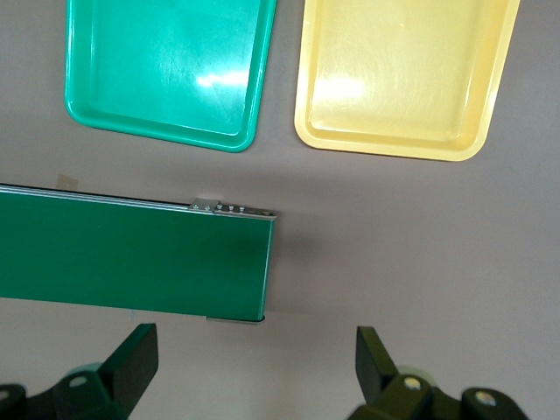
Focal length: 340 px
The green tray at [170, 70] appears at a camera distance of four hundred fifty-six millimetres.
The yellow tray at [401, 74] lies roughly four hundred twenty-four millimetres from the fingertips.
To reach the green tray at [170, 70], the hand has to go left.
